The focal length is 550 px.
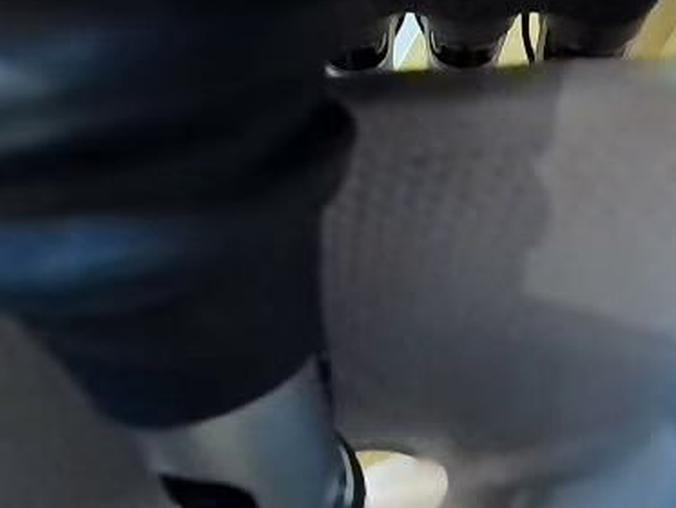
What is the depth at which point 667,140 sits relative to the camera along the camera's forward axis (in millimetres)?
61

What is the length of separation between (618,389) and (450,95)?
0.153 ft

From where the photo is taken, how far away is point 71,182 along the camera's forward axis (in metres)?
0.045

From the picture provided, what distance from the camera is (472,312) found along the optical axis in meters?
0.069

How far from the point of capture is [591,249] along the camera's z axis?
0.237 feet

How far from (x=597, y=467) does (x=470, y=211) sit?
1.51 inches

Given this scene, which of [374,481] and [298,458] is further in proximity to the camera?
[374,481]

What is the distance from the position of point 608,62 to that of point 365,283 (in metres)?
0.048

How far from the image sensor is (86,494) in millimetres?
62

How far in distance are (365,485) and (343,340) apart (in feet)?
0.074

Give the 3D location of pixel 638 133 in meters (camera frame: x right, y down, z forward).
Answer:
(0.036, -0.014, 0.062)

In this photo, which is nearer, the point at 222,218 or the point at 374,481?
the point at 222,218

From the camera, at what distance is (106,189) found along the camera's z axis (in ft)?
0.147

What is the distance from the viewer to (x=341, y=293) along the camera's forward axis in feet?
0.214

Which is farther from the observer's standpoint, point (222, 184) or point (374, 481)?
point (374, 481)

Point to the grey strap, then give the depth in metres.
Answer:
[655,242], 0.074 metres

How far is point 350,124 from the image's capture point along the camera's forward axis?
5.9 cm

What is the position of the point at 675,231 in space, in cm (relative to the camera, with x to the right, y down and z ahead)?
(4.8, -0.3, 7.3)
